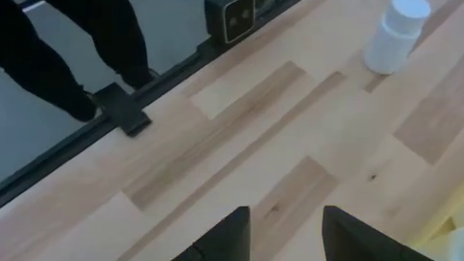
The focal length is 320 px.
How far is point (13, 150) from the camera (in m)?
1.008
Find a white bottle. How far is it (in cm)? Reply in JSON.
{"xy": [389, 47], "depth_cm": 30.3}
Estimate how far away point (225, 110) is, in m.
0.300
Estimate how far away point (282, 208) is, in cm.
26.1
